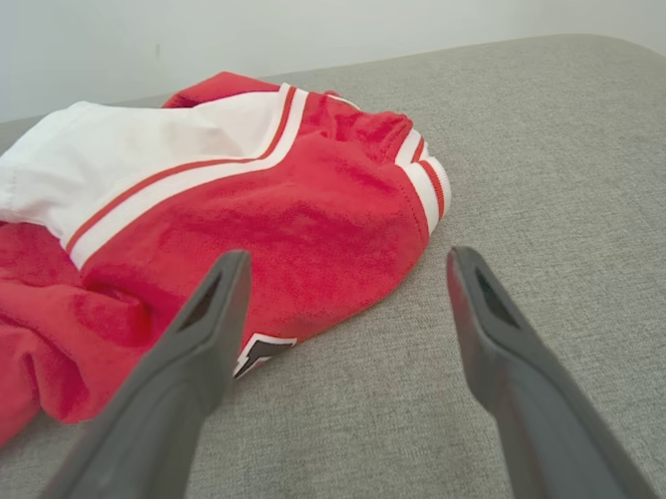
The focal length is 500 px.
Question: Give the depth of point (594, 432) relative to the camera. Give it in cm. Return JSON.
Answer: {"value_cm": 6.5}

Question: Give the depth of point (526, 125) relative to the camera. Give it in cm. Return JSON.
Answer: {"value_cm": 30.1}

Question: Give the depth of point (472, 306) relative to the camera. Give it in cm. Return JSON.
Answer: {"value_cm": 9.2}

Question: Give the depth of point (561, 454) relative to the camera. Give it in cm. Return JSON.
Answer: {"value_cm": 6.4}

